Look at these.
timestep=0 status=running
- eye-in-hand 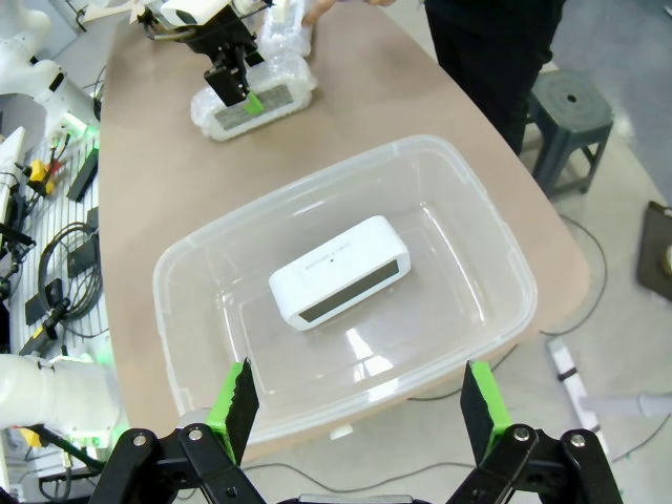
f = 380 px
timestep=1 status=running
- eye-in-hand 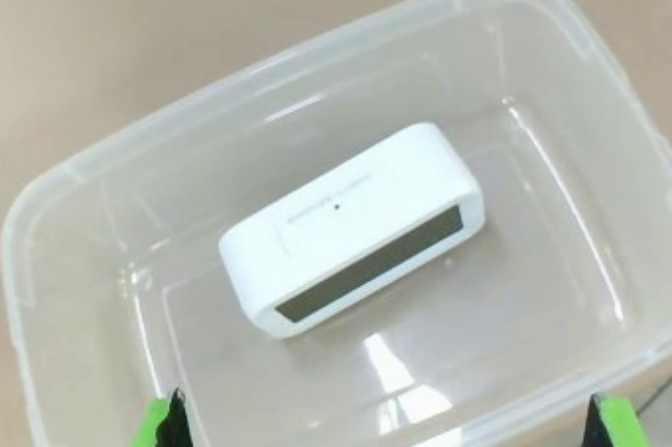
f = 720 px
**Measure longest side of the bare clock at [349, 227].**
Approx. 0.133 metres.

